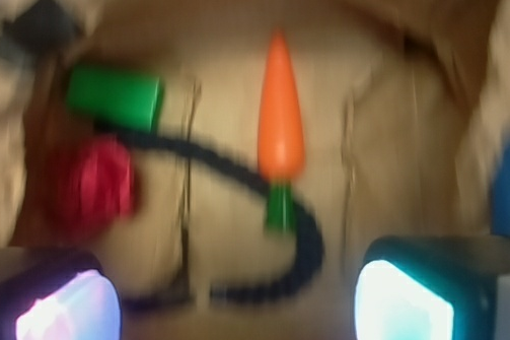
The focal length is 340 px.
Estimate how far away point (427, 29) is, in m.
0.168
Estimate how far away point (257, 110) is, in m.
0.223
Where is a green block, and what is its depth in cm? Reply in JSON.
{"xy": [122, 97], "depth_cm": 21.3}
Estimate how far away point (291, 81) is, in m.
0.207
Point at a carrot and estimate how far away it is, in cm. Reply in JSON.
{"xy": [280, 115], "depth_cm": 20.0}
